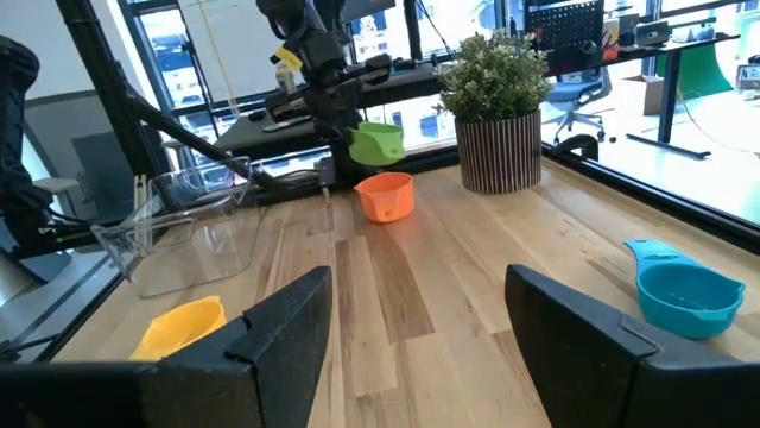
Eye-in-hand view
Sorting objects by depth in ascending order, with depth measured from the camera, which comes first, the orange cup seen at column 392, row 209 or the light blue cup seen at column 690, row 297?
The light blue cup.
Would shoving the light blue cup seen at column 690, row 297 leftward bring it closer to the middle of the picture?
Yes.
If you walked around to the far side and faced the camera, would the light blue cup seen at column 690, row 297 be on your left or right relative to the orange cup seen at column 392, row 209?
Left.
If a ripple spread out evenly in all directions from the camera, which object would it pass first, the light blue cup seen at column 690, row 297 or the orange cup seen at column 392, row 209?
The light blue cup.
